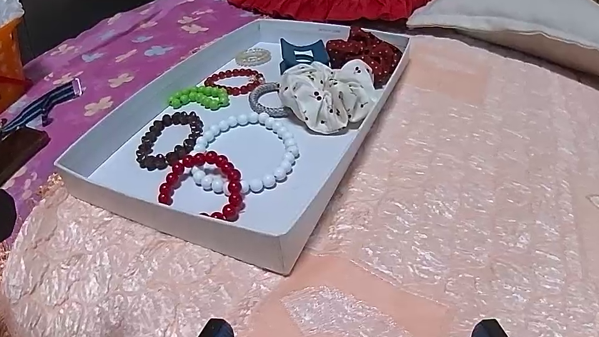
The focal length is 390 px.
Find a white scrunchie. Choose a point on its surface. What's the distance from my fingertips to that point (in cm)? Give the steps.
Where the fingertips would meet: at (349, 331), depth ≈ 12.9 cm
White scrunchie: at (327, 99), depth ≈ 30.3 cm
Ahead = object depth − fingertip depth = 30.3 − 12.9 = 17.4 cm
Right of the fingertips ≈ -1.6 cm
Down from the fingertips ≈ -14.0 cm
Straight-line distance = √(ahead² + right² + down²) = √(17.4² + (-1.6)² + (-14.0)²) = 22.4 cm
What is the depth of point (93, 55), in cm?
48.4
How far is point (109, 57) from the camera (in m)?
0.472
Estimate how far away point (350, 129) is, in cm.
32.1
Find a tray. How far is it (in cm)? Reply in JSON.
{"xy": [98, 169], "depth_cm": 27.7}
